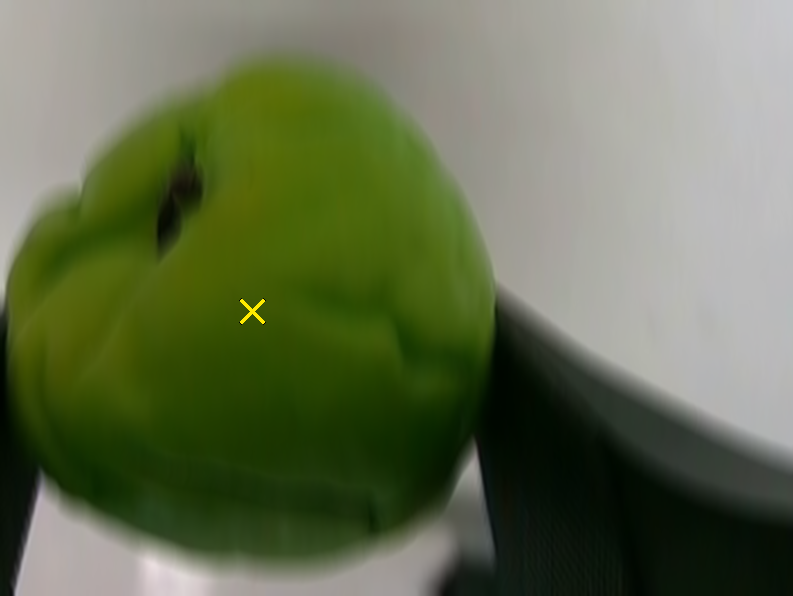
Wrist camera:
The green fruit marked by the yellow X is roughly 62 millimeters across.
